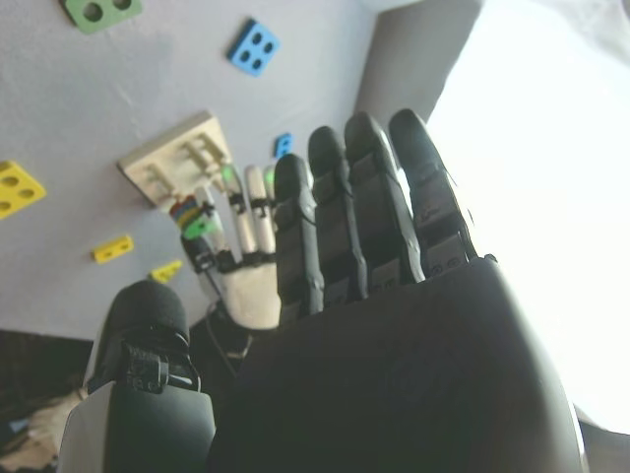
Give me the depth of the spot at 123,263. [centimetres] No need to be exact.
Around 42 cm
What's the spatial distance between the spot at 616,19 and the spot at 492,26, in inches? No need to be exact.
Around 5 in
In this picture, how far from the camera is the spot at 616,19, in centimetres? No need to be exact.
Around 24 cm
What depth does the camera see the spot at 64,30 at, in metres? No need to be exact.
Around 0.20 m
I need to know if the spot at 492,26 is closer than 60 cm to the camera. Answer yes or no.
Yes
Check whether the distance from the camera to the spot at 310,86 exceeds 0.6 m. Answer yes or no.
No
